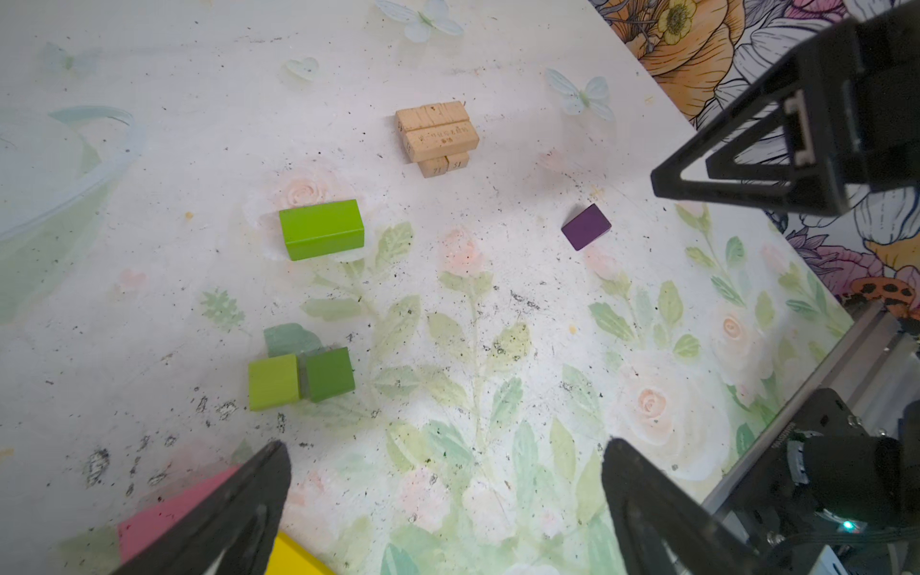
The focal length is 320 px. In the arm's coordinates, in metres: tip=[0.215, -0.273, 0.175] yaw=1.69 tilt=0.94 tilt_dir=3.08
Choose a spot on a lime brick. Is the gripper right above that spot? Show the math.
Lime brick: at (321, 229)
Spot straight below the gripper: (393, 453)
Offset right in the image: about -0.069 m
Offset up in the image: about 0.149 m
Image right, in the arm's axes = (cos(yaw), sin(yaw)) = (cos(1.69), sin(1.69)) = (-0.119, 0.993)
Image up, in the arm's axes = (-sin(yaw), cos(yaw)) = (-0.993, -0.119)
Move = offset right * image right + offset up * image up = -0.069 * (-0.119, 0.993) + 0.149 * (-0.993, -0.119) = (-0.140, -0.086) m
Target = tip + move = (0.215, -0.273) + (-0.140, -0.086) = (0.075, -0.359) m
Distance to move = sqrt((-0.140)^2 + (-0.086)^2) = 0.164 m
Lined up (within 0.02 m)? 0.164 >= 0.02, so no
